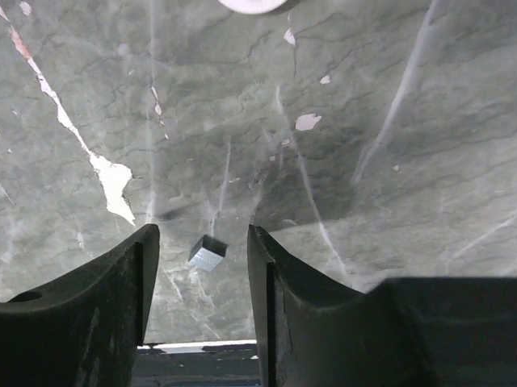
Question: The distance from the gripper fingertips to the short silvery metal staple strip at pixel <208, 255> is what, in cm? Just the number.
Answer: 1.8

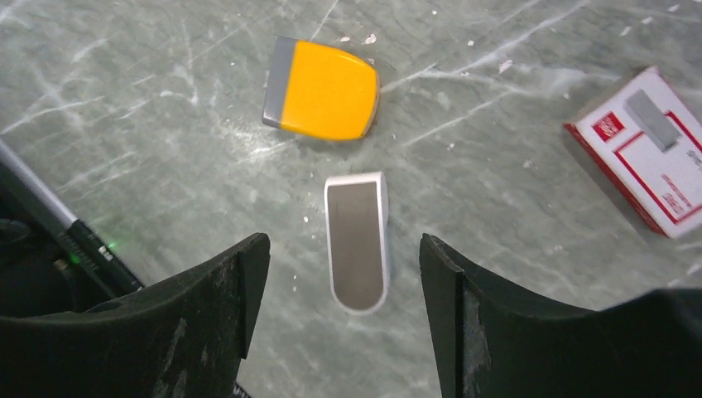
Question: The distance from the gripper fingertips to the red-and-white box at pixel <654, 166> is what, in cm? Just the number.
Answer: 13.9

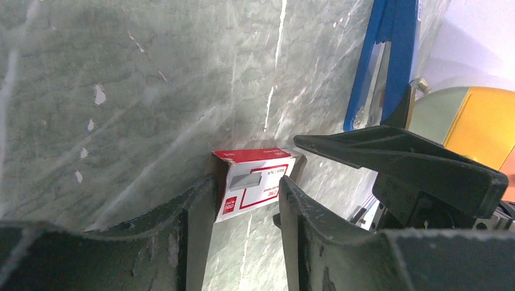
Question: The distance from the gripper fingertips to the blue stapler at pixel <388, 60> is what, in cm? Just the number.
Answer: 19.7

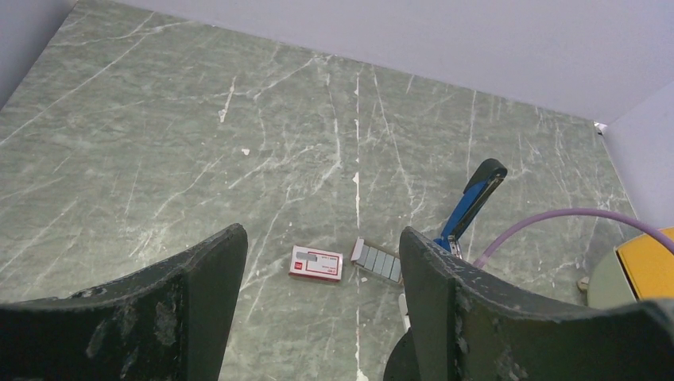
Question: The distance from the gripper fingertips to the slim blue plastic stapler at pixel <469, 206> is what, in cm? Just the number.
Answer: 36.9

